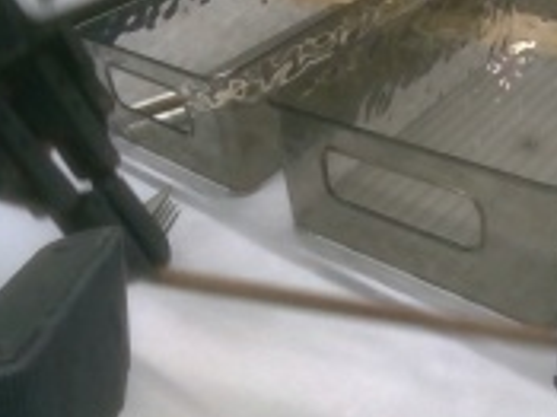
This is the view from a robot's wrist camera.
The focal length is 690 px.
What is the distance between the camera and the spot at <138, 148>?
Around 46.9 cm

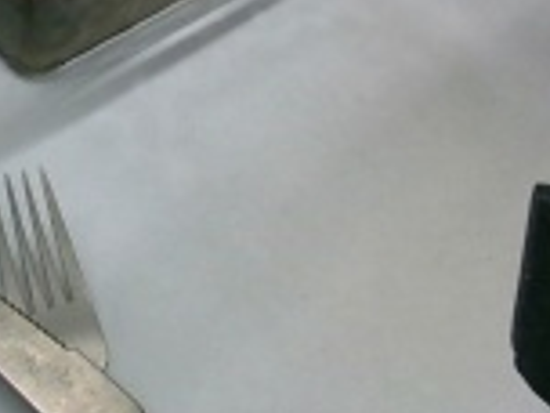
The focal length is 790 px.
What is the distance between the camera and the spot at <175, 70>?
Around 28.9 cm

